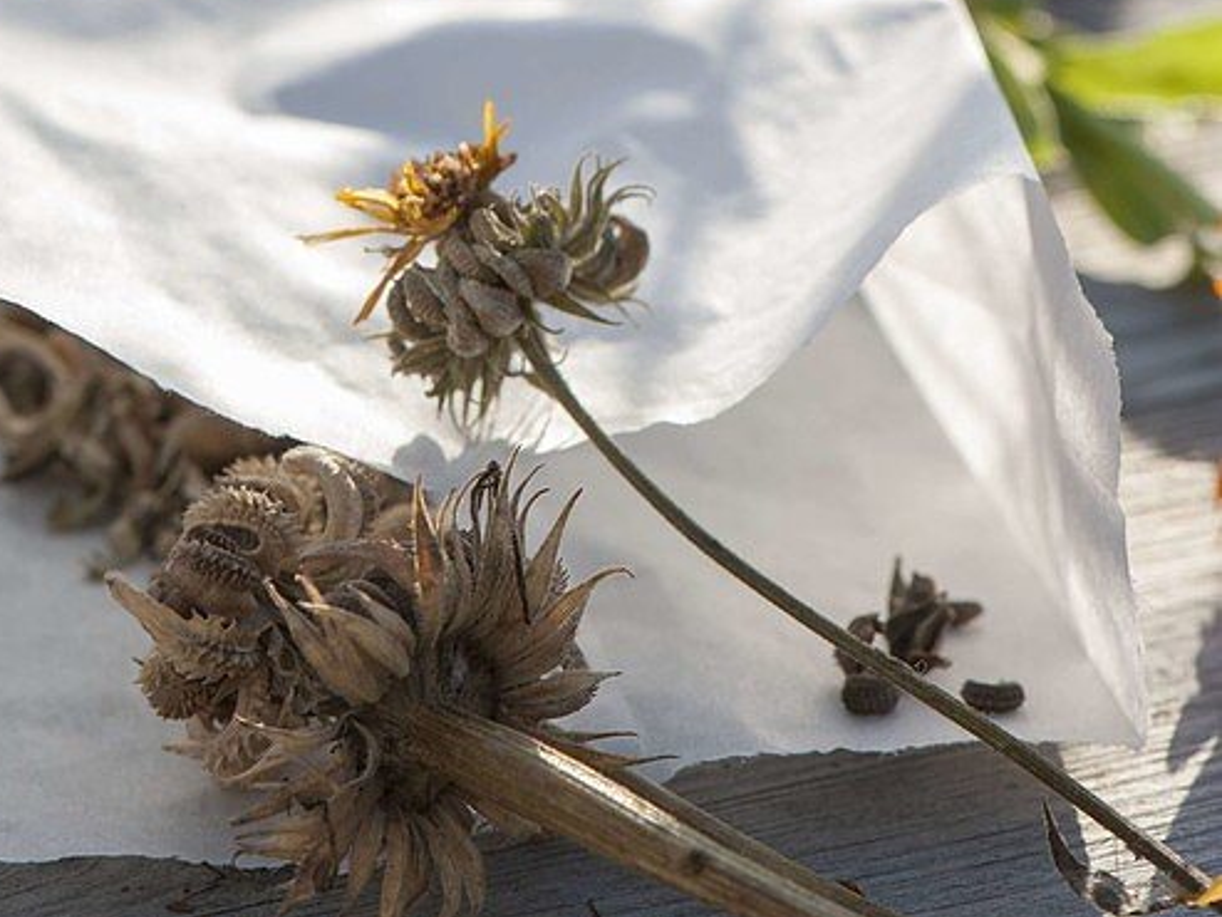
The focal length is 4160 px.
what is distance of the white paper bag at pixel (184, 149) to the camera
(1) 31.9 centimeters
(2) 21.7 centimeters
(1)
